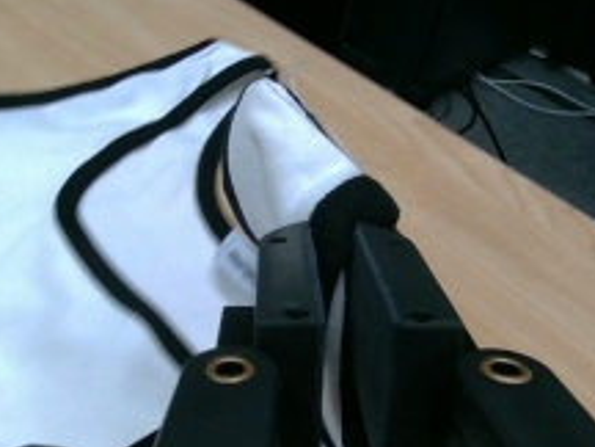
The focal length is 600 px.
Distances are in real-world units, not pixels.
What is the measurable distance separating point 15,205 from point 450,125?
154.5 cm

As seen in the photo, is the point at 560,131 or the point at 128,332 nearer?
the point at 128,332

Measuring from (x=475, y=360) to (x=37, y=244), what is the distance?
0.647 ft

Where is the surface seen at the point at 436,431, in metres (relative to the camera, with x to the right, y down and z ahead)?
(0.017, 0.026, 0.074)

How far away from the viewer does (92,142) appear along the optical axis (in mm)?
272

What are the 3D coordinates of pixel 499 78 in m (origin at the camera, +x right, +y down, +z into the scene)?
(0.629, -0.451, 1.898)

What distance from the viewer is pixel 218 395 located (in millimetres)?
63

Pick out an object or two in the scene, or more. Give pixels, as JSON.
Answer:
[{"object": "strap", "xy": [298, 153]}]

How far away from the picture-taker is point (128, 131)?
284 millimetres

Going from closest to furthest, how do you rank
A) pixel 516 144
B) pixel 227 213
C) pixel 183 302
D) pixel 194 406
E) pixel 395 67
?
pixel 194 406 → pixel 183 302 → pixel 227 213 → pixel 395 67 → pixel 516 144

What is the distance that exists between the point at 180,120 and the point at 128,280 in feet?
0.347

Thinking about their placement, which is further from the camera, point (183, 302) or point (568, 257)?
point (568, 257)

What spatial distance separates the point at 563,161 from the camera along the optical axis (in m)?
1.613

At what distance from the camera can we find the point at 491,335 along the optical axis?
0.768 feet

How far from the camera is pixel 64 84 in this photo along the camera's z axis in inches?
12.27

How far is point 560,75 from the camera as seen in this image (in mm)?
1954

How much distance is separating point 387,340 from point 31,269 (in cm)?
18.0

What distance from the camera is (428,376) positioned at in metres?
0.072
